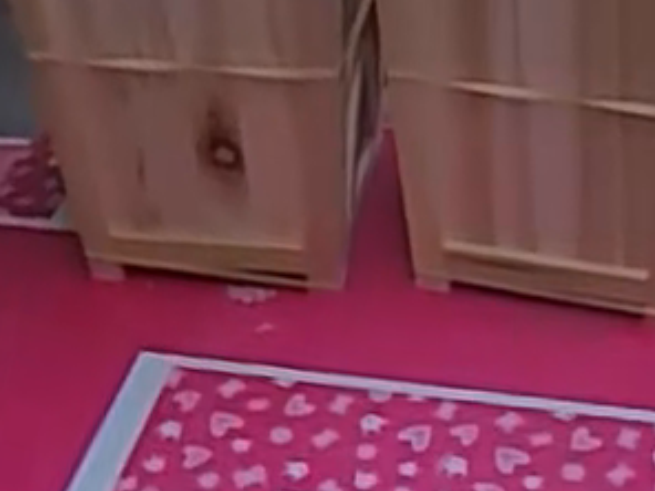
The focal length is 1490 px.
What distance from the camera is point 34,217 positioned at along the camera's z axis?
1.276 metres

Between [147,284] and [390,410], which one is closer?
[390,410]

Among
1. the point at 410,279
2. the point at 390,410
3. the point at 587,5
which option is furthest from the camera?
the point at 410,279

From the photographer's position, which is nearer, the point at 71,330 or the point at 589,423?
the point at 589,423

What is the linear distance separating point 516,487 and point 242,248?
0.288m

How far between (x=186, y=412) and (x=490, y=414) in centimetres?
21.3

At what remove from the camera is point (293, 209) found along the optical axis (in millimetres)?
1115

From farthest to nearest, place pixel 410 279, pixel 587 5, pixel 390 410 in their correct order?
pixel 410 279, pixel 390 410, pixel 587 5

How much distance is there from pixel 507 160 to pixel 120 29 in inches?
11.30

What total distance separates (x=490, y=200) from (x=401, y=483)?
0.218 m

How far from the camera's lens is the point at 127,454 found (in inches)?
41.28

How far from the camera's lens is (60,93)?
1096 millimetres

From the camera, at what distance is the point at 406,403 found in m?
1.058

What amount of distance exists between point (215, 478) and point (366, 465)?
0.101 meters

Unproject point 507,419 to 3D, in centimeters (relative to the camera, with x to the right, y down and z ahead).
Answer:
(12.5, 11.9, 104.5)

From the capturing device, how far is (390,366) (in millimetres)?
1091

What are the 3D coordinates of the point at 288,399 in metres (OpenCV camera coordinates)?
(-0.027, 0.108, 1.071)

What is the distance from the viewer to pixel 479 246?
3.665 ft

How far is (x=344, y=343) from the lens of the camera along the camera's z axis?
1113 millimetres

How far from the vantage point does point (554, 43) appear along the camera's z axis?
98.5 centimetres

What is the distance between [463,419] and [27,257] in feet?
1.333

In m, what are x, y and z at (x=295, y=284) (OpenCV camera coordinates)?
(-0.024, 0.029, 1.157)
